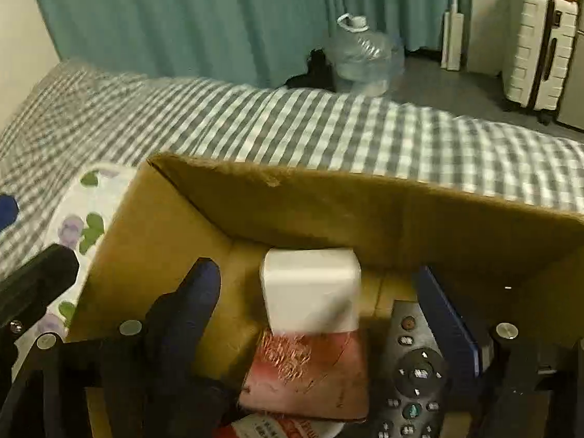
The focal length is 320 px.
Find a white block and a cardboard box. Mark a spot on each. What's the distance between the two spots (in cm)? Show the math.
White block: pixel (311, 290), depth ≈ 16.4 cm
Cardboard box: pixel (372, 204), depth ≈ 13.1 cm
Offset across the image ≈ 5.6 cm
Depth offset = 16.4 - 13.1 = 3.3 cm
Straight-line distance = sqrt(offset across the image^2 + depth offset^2) = sqrt(5.6^2 + 3.3^2) = 6.5 cm
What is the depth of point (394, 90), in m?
1.576
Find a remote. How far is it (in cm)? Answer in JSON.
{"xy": [403, 407], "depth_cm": 12.4}
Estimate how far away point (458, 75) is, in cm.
172.3
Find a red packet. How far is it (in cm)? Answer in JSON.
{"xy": [307, 370], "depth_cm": 15.0}
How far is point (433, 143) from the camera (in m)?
0.274
